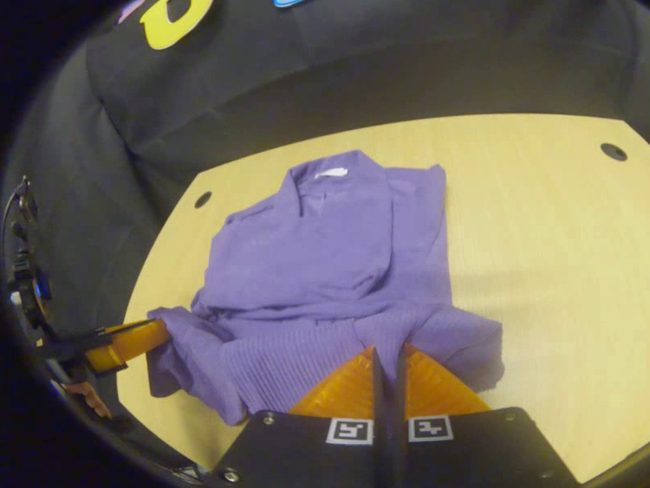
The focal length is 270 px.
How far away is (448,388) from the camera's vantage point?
0.286 ft

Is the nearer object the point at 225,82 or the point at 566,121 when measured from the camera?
the point at 566,121

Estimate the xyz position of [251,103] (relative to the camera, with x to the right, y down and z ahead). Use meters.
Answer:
(-0.182, -0.341, 0.482)

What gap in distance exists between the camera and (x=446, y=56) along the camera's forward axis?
29.5 cm

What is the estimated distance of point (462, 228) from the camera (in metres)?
0.27

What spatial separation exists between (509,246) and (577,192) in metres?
0.15

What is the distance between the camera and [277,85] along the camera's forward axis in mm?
430

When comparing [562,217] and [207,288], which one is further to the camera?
[207,288]

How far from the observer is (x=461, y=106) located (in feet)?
1.28

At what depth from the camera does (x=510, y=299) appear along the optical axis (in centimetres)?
19.7

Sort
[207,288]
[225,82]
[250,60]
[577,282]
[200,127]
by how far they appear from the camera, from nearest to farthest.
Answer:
[577,282] → [207,288] → [250,60] → [225,82] → [200,127]

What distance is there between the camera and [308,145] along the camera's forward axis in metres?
0.54

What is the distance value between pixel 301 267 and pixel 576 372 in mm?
323

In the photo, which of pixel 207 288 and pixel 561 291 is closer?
pixel 561 291

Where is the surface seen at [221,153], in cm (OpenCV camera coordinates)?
(-30.3, -27.8, 65.1)

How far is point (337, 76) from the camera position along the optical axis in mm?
392

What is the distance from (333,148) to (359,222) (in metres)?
0.26

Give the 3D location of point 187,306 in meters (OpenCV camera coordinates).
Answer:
(-0.235, 0.114, 0.377)

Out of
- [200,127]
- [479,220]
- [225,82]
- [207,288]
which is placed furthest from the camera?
[200,127]

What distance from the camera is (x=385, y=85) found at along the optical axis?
391mm

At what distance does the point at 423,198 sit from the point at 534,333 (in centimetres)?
21.0

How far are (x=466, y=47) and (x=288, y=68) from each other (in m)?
0.33

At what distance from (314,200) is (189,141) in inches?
19.79
